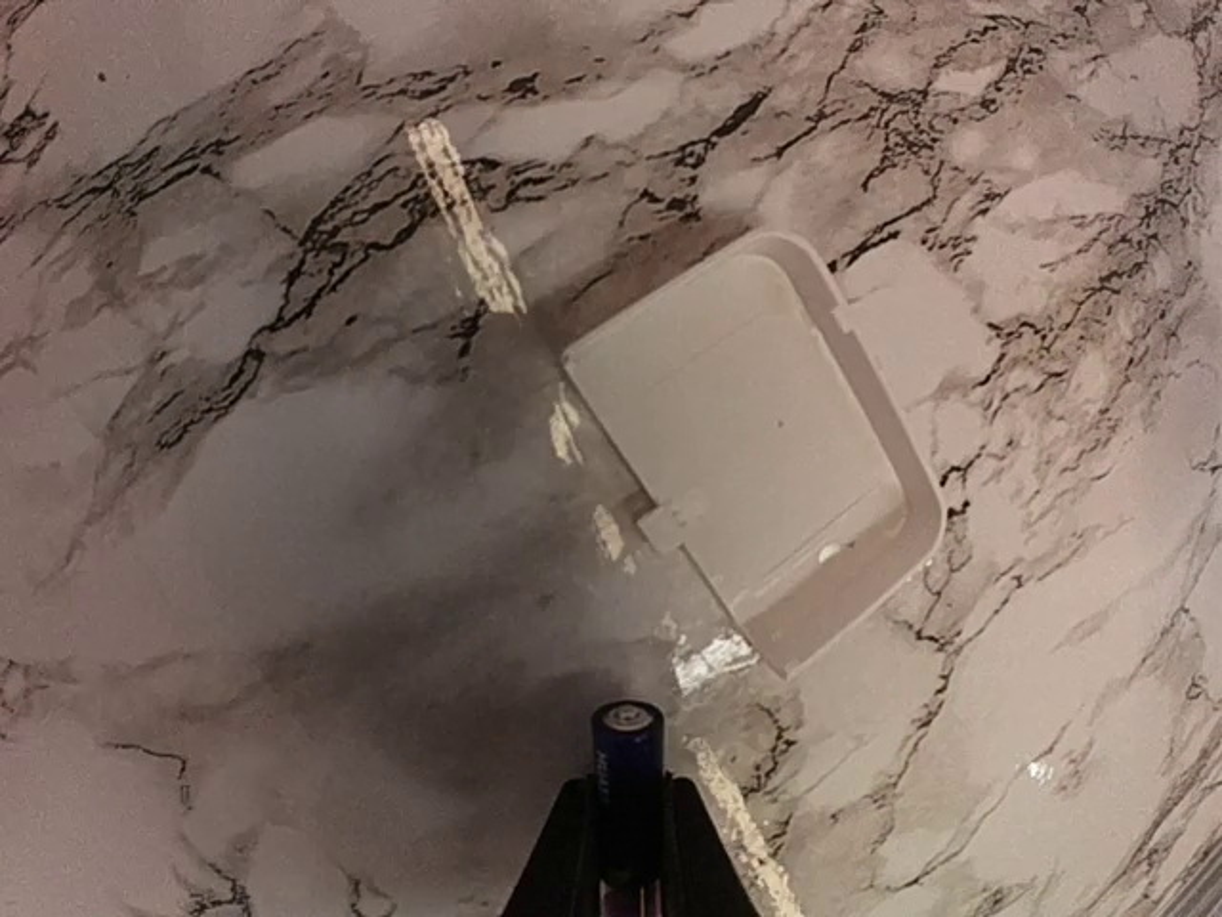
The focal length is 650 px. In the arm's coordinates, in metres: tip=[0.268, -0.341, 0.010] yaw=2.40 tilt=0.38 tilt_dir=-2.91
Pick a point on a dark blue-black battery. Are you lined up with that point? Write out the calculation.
Dark blue-black battery: pixel (631, 726)
Spot straight below the gripper: (629, 807)
Error right in the picture ≈ -0.001 m
Error up in the picture ≈ 0.018 m
Picture right, in the arm's axes = (cos(yaw), sin(yaw)) = (cos(2.40), sin(2.40)) = (-0.737, 0.675)
Picture up, in the arm's axes = (-sin(yaw), cos(yaw)) = (-0.675, -0.737)
Move = error right × picture right + error up × picture up = -0.001 × (-0.737, 0.675) + 0.018 × (-0.675, -0.737) = (-0.011, -0.014) m
New position = tip + move = (0.268, -0.341) + (-0.011, -0.014) = (0.257, -0.355) m
Distance to move = √((-0.011)² + (-0.014)²) = 0.018 m
Lined up (within 0.02 m)? 0.018 < 0.02, so yes
